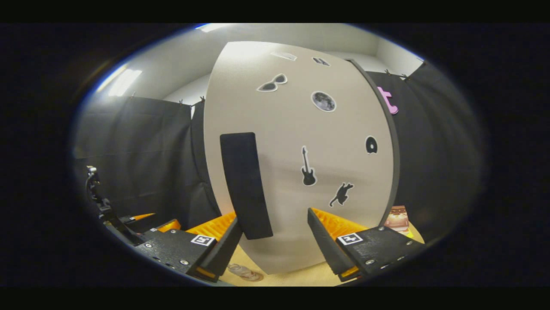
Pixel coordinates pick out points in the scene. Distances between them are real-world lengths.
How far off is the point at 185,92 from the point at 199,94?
0.25m

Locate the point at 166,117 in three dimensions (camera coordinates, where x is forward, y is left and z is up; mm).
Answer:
(1071, 1176, 498)

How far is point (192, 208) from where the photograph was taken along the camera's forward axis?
3.585ft

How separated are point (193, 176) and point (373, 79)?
1.83 m

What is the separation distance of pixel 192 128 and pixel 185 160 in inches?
13.97

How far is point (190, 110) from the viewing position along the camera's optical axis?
3.626 feet

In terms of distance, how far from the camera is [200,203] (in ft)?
3.58

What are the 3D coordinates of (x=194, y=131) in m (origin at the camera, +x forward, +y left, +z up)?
(1.096, 0.757, 0.279)

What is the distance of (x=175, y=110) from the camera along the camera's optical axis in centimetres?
108.4

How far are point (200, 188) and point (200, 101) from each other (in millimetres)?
958

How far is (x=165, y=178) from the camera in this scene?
1.06 metres

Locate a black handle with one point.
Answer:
[245,185]

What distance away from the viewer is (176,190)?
3.556 feet

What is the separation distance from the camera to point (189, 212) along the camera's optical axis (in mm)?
1095

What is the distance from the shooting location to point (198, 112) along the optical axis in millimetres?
1110
